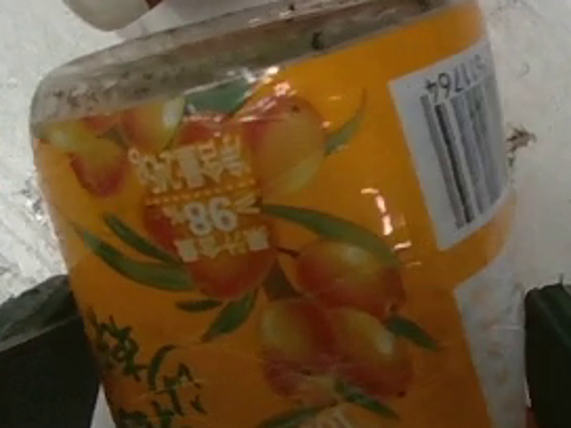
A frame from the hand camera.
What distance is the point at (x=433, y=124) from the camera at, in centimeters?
10.5
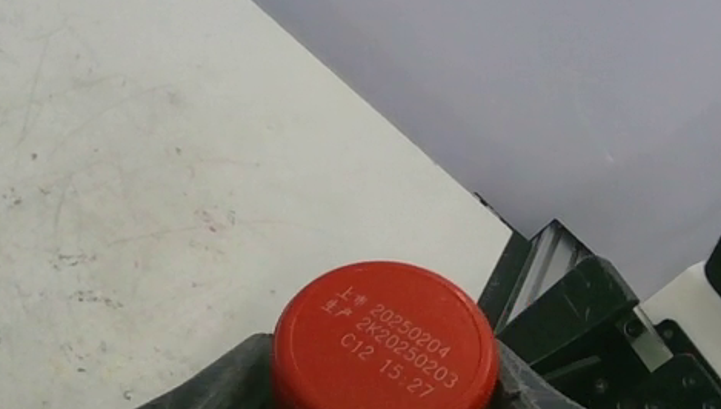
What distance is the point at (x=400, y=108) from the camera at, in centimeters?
76.6
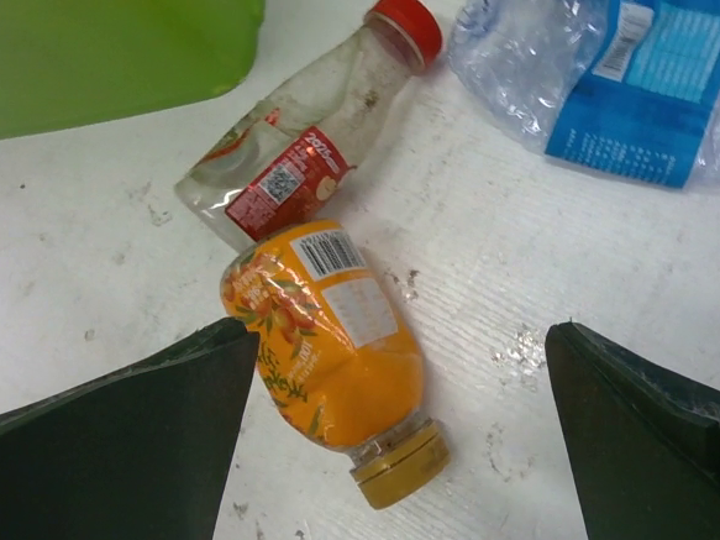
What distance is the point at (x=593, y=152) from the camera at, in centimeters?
23.3
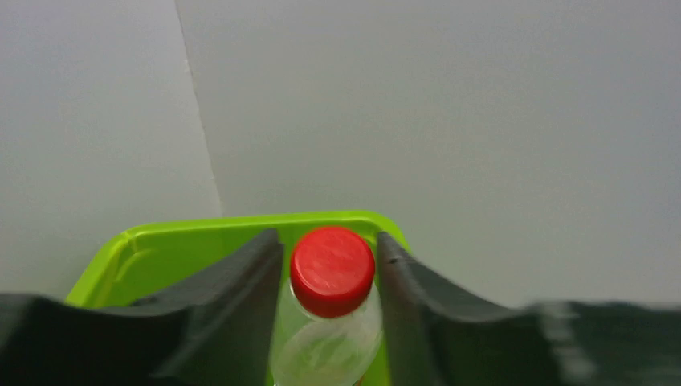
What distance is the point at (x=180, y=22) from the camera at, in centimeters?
43.9
